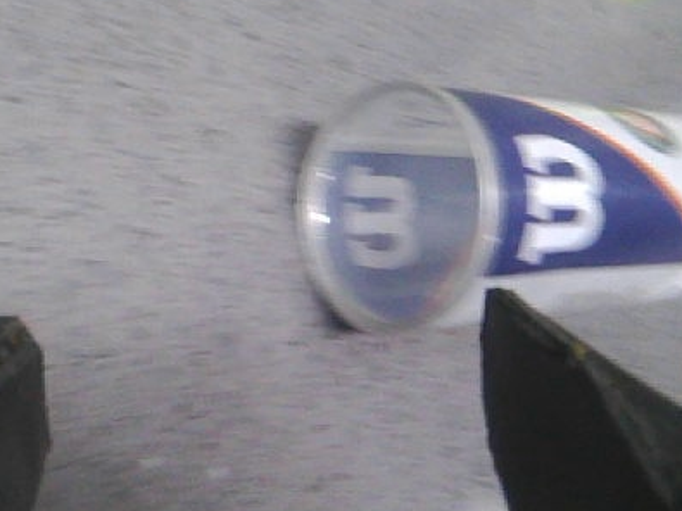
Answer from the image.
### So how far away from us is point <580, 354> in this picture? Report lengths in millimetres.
98

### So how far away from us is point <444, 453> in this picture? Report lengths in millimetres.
284

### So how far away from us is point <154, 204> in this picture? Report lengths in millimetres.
246

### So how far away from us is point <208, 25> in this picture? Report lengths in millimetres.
283

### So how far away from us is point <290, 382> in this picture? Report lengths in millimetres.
255

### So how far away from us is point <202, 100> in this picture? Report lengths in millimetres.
270

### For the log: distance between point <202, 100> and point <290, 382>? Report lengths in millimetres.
94

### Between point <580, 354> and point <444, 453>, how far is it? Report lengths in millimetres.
193

